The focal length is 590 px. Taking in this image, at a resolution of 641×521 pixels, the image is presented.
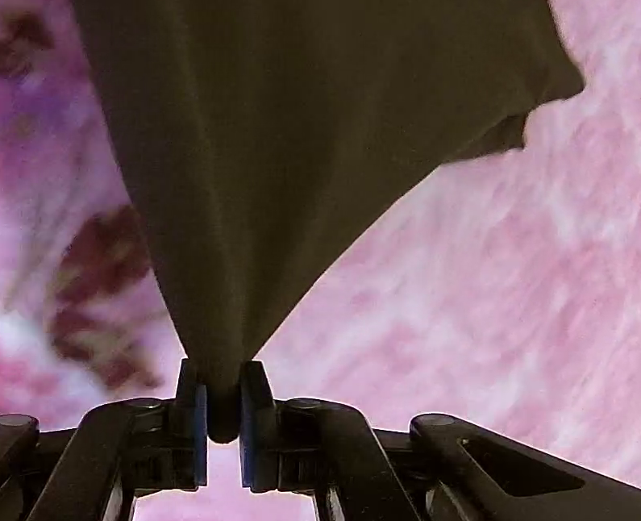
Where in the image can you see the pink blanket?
(544, 278)

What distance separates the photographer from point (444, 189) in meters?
0.299

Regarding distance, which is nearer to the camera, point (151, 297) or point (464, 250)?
point (151, 297)

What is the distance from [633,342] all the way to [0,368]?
53.3cm

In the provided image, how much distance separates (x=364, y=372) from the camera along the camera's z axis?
27.4cm

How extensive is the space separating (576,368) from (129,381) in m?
0.369

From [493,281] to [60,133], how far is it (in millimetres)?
259

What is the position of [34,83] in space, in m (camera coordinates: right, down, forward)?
(-0.082, -0.052, 0.153)

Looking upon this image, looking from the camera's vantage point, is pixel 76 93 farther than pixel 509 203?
No

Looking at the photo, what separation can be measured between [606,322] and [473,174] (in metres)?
0.241

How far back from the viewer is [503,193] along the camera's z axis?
0.338 m

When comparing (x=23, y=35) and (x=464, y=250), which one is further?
(x=464, y=250)

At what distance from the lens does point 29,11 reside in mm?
149

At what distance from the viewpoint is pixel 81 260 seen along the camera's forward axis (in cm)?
17.1

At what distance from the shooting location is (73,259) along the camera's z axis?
0.170 metres

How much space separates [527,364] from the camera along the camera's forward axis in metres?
0.384

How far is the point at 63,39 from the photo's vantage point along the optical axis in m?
0.156

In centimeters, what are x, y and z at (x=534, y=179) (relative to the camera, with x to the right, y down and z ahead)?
(13.8, -4.9, 36.1)
